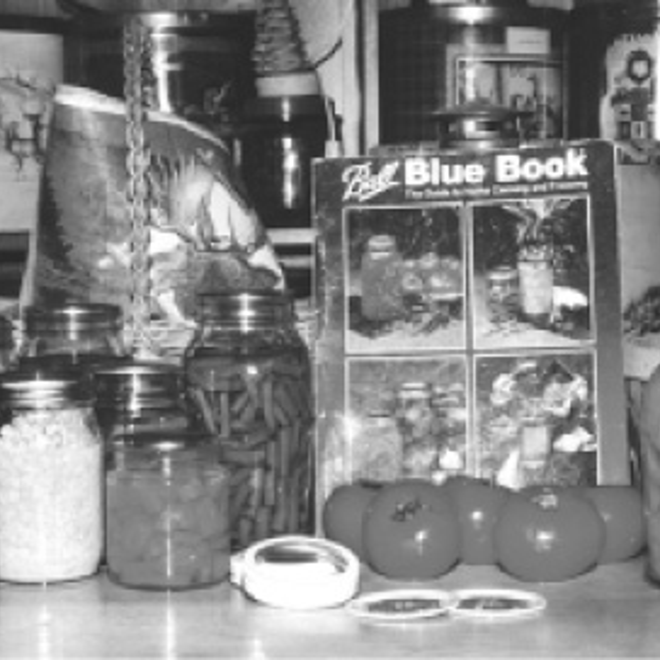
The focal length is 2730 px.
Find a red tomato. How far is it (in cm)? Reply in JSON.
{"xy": [547, 535], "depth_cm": 172.6}
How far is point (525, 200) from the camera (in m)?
1.828
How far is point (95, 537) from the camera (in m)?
1.739
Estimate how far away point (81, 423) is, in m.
1.720
